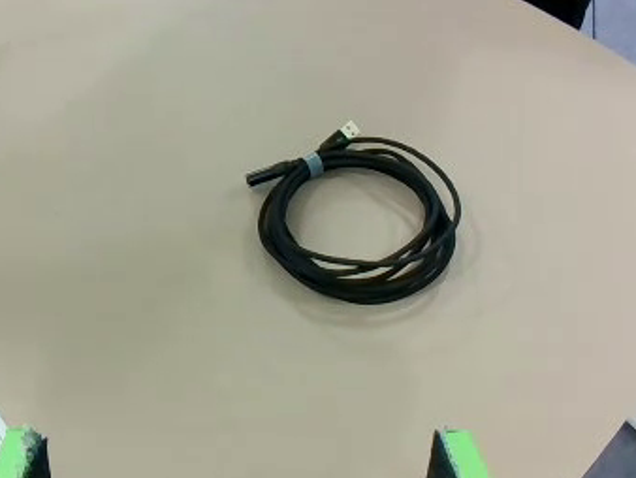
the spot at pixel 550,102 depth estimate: 55.3 cm
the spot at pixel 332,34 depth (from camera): 61.6 cm
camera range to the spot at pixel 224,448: 39.3 cm
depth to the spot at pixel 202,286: 46.1 cm
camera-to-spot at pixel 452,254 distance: 45.3 cm
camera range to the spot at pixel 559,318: 43.7 cm
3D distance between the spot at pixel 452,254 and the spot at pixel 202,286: 17.2 cm
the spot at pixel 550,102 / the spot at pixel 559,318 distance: 20.7 cm
